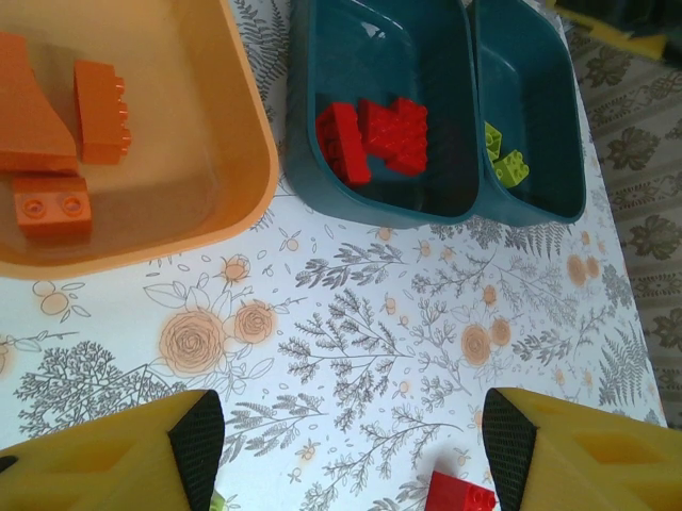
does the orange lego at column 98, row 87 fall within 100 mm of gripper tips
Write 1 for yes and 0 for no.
0
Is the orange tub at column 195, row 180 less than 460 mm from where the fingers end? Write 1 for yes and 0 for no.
1
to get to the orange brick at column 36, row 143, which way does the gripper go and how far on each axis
157 mm to the left, 33 mm up, 141 mm forward
